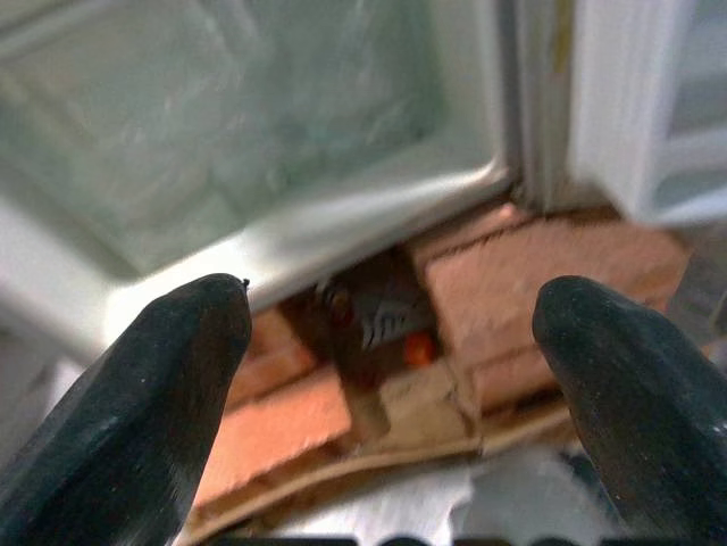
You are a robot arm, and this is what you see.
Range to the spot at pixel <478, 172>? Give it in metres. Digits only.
0.437
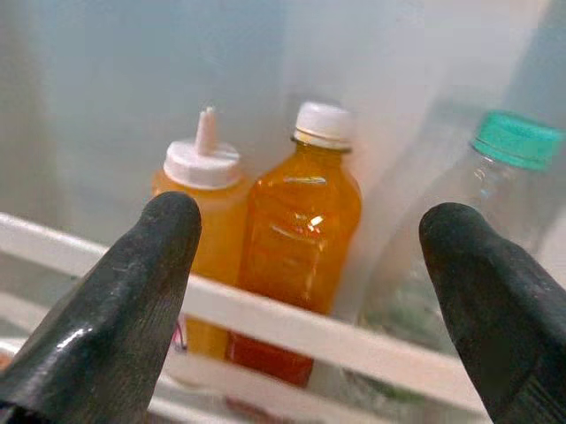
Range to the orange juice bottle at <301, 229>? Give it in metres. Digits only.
0.177
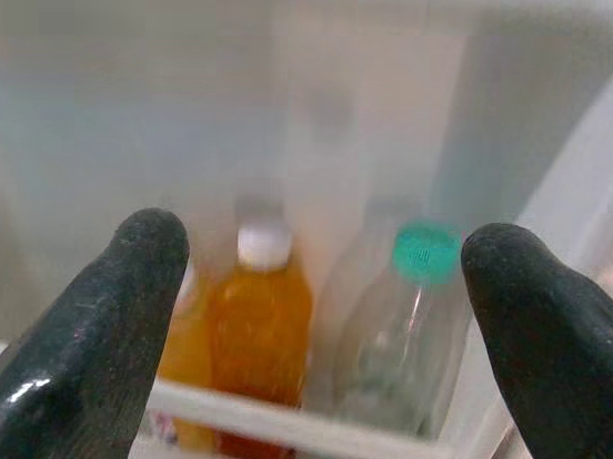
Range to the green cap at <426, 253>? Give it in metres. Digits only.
0.212
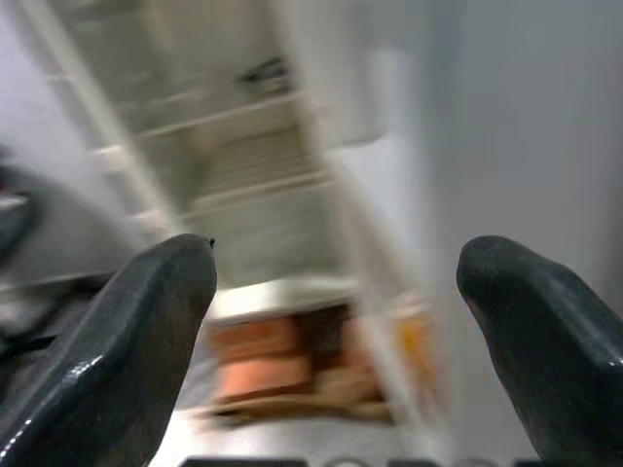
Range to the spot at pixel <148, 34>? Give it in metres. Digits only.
0.811
